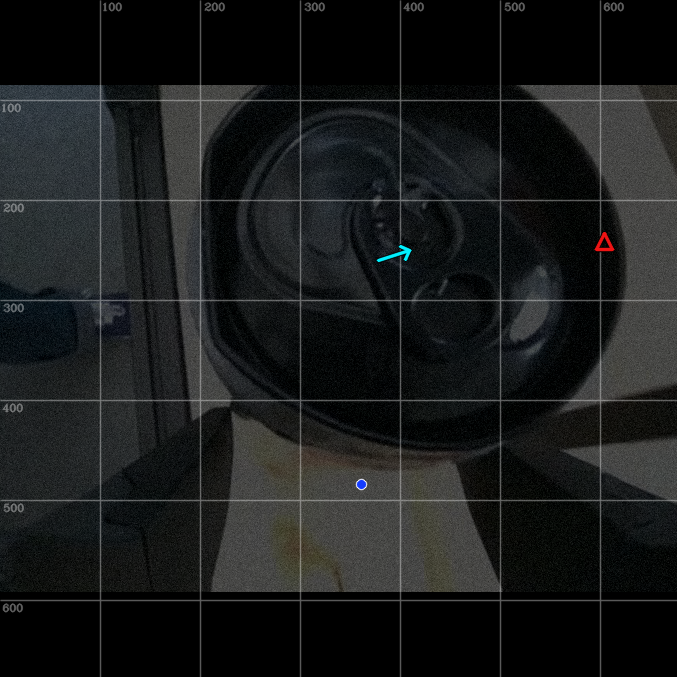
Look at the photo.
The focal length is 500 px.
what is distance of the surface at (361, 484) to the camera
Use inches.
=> 8.1 inches
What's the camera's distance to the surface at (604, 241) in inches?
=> 3.3 inches
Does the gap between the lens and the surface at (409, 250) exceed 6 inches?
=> No
